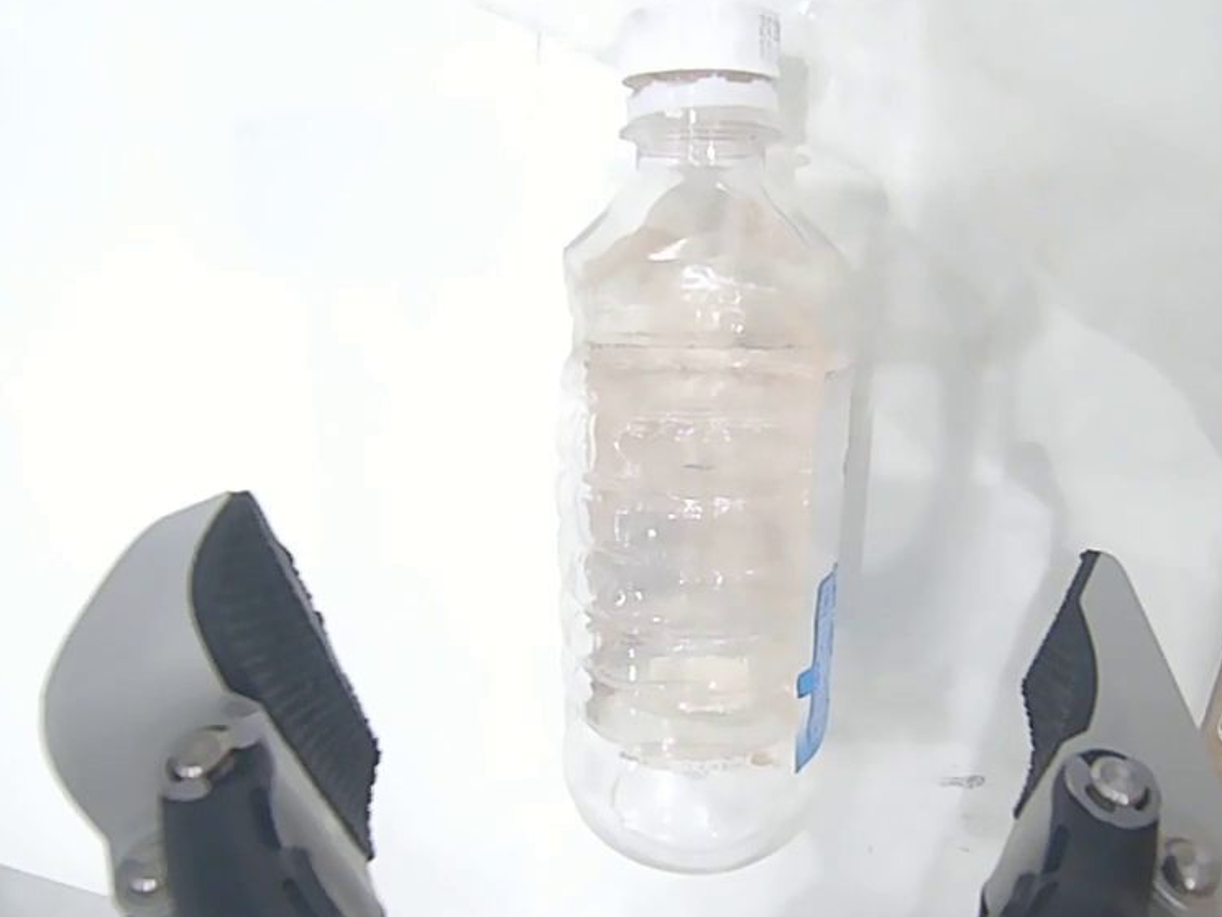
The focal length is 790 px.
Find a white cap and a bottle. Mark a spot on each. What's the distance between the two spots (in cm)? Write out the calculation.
White cap: at (687, 53), depth ≈ 13.1 cm
Bottle: at (710, 372), depth ≈ 14.2 cm
Difference across the image ≈ 5.2 cm
Depth difference = 14.2 - 13.1 = 1.1 cm
Distance = √(difference across the image² + depth difference²) = √(5.2² + 1.1²) = 5.3 cm
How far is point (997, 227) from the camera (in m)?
0.180
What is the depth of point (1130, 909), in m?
0.074
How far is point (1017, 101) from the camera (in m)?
0.170
